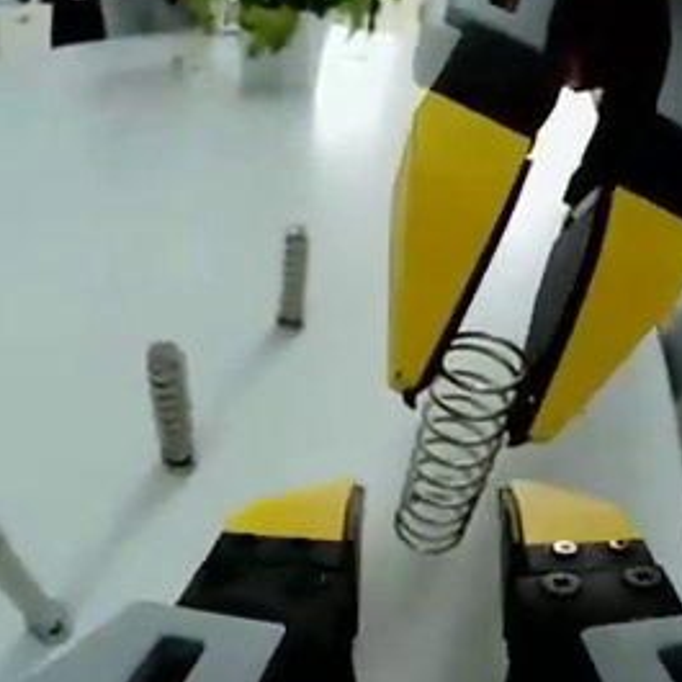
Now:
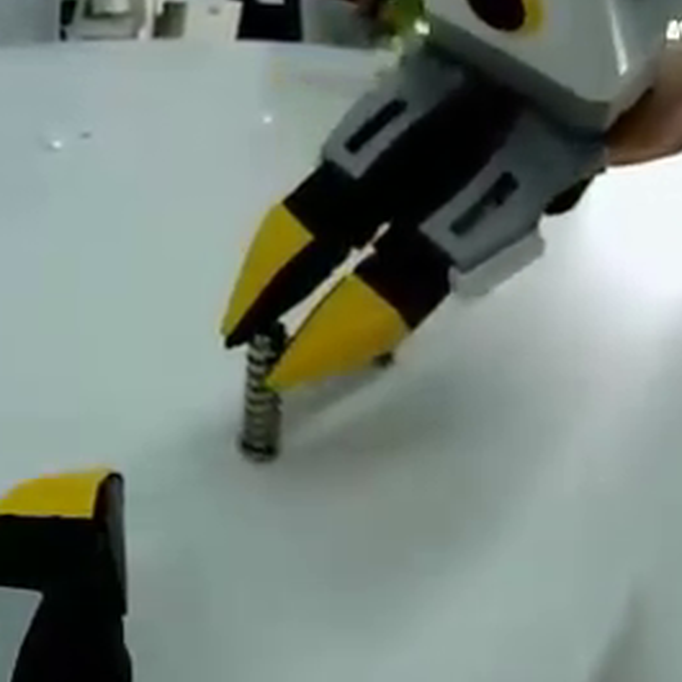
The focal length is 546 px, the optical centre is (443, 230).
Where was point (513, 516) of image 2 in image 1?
[380, 642]
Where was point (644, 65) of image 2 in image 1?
moved
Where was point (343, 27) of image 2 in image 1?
[150, 13]
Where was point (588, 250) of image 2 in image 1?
hidden
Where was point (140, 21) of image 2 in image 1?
out of view
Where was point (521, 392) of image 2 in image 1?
[360, 459]
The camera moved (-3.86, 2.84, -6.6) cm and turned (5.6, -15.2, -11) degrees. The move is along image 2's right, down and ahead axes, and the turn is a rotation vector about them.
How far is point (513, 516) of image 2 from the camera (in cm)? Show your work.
In image 1: (380, 642)
Lens distortion: too large to triangulate
Estimated depth ≈ 19.3 cm
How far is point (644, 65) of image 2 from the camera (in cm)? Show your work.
In image 1: it moved, so can't triangulate
Estimated depth ≈ 16.4 cm
